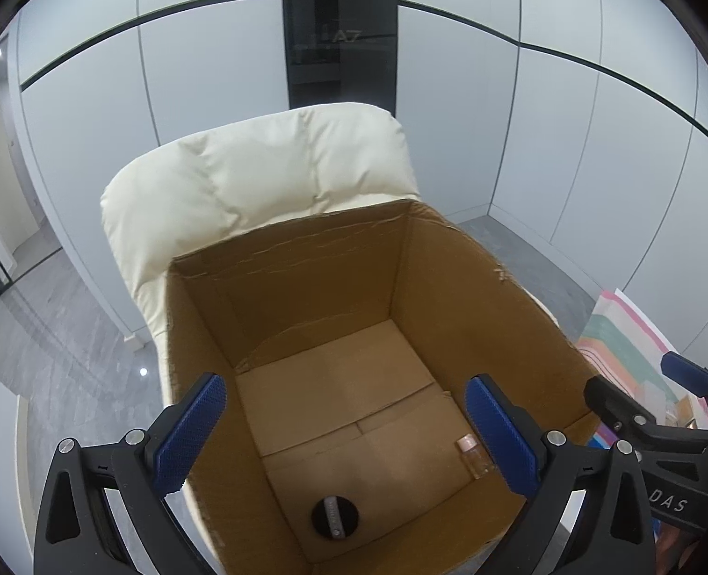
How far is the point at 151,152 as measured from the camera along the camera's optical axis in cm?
30.1

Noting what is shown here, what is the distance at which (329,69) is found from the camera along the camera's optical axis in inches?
25.61

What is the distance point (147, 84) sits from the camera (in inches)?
16.94

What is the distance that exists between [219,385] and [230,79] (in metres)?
0.77

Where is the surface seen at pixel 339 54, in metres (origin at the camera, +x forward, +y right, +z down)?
(0.627, -0.035, -0.672)

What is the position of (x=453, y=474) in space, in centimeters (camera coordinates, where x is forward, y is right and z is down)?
(28.7, 12.6, 23.1)

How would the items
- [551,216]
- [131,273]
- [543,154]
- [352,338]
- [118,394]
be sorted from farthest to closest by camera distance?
1. [551,216]
2. [543,154]
3. [118,394]
4. [352,338]
5. [131,273]

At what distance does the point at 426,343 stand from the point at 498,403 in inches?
12.29

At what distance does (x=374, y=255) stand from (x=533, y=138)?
1.29 meters

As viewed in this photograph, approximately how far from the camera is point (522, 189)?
1.25 m

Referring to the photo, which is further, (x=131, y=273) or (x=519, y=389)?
(x=131, y=273)

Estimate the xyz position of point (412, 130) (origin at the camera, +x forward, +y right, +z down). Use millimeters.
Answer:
(932, 218, -576)

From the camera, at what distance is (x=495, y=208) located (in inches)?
57.67

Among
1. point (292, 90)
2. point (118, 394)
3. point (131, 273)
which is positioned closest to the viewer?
point (131, 273)

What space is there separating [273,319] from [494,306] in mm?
259

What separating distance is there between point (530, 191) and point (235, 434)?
1546 millimetres

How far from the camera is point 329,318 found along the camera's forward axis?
402 millimetres

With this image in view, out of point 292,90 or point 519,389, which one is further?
point 292,90

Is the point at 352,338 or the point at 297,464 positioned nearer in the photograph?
the point at 297,464

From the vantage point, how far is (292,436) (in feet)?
1.05

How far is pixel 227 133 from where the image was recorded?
0.36 m

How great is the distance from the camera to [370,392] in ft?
1.21

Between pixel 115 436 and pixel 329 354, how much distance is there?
2.919 ft
